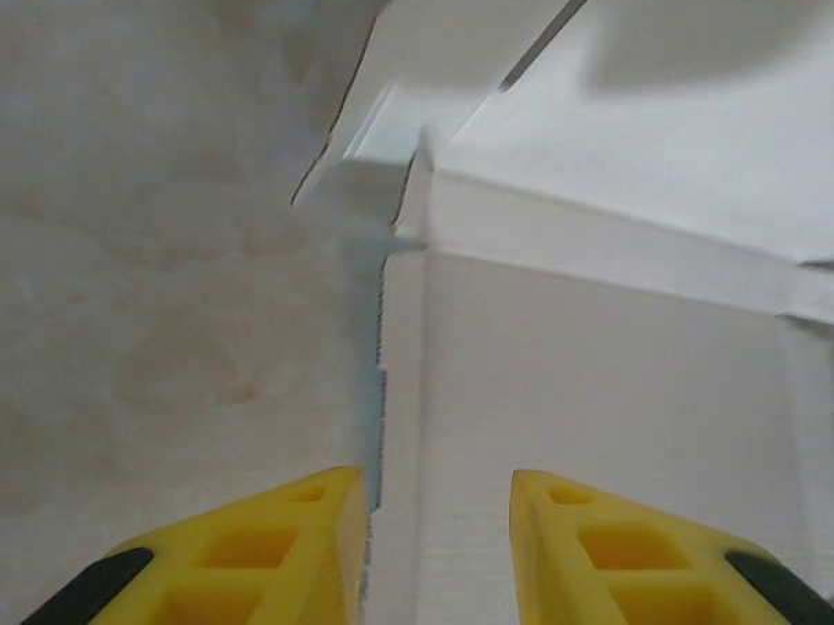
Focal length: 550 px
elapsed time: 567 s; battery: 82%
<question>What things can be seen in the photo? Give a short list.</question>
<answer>open cardboard box, beige mottled surface, yellow gripper fingers</answer>
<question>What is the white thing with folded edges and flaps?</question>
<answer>an open cardboard box</answer>
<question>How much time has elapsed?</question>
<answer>567 s</answer>
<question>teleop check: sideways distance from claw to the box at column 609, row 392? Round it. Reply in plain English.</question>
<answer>With respect to the gripper tips, the lateral displacement of the box at column 609, row 392 is 7 cm to the right.</answer>
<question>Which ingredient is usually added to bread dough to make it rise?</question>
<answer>yeast</answer>
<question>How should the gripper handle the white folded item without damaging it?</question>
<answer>Grip it lightly by an edge so the cardboard doesn't crease or tear.</answer>
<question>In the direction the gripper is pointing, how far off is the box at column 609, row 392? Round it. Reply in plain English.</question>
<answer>Depth-wise, along the approach, the box at column 609, row 392 lies in front of the fingers by 10 cm.</answer>
